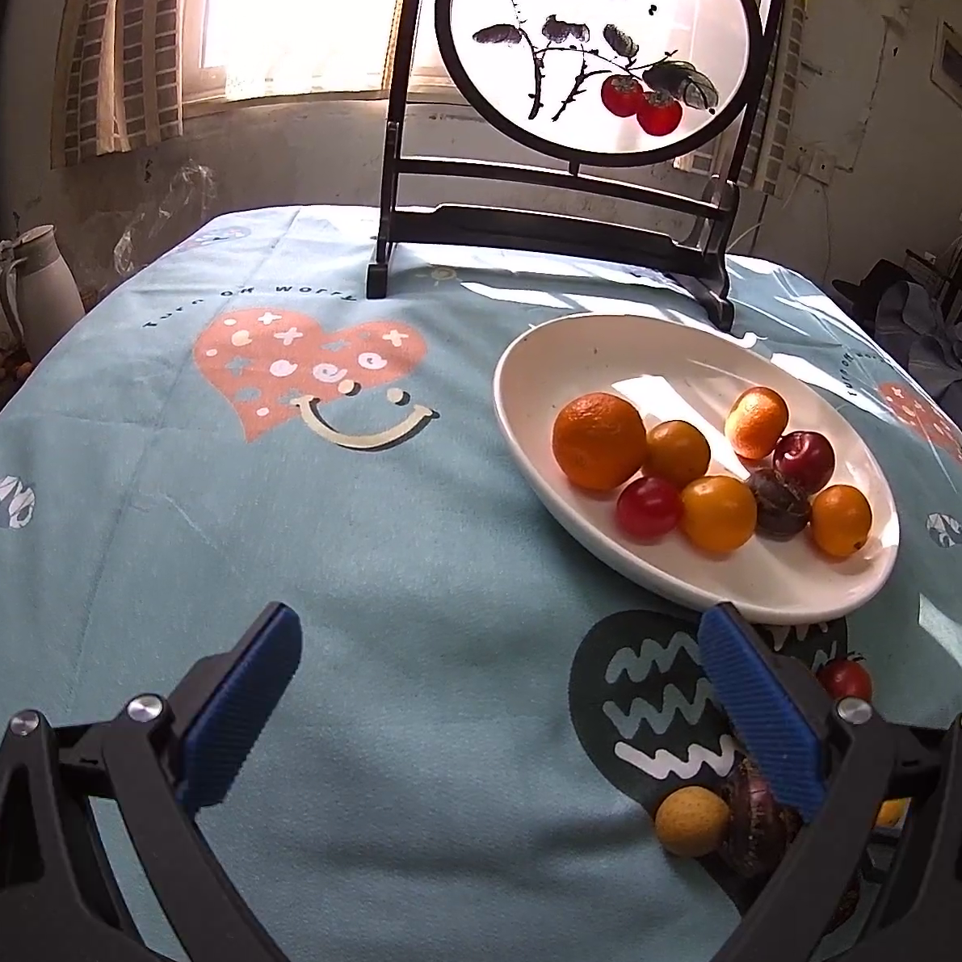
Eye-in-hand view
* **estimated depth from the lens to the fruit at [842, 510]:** 215 millimetres
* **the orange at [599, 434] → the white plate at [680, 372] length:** 163 millimetres
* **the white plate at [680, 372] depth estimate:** 345 millimetres
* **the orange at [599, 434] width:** 44 millimetres
